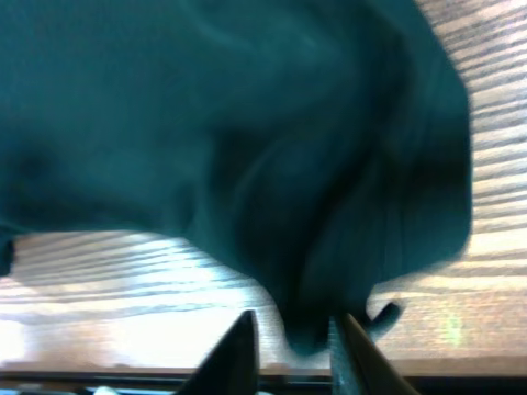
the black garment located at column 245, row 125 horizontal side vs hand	left
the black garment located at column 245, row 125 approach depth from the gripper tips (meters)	0.11
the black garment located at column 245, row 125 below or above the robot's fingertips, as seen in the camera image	above
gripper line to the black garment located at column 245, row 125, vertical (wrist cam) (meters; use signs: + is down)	-0.03
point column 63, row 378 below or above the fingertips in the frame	below
